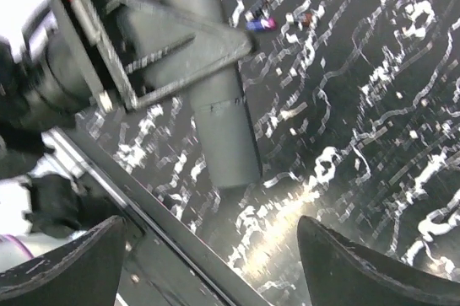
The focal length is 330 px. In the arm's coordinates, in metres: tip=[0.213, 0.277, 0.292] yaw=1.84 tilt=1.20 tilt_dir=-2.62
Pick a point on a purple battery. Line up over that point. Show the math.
Purple battery: pixel (265, 24)
Where the gripper would land: (347, 248)
Error right in the picture ≈ -0.073 m
Error up in the picture ≈ 0.314 m
Picture right, in the arm's axes = (cos(yaw), sin(yaw)) = (cos(1.84), sin(1.84)) = (-0.266, 0.964)
Picture up, in the arm's axes = (-sin(yaw), cos(yaw)) = (-0.964, -0.266)
Move = error right · picture right + error up · picture up = -0.073 · (-0.266, 0.964) + 0.314 · (-0.964, -0.266) = (-0.283, -0.154) m
New position = tip + move = (0.213, 0.277) + (-0.283, -0.154) = (-0.070, 0.123) m
Length of the move = √((-0.283)² + (-0.154)²) = 0.322 m
Lined up already (within 0.02 m)? 0.322 ≥ 0.02, so no
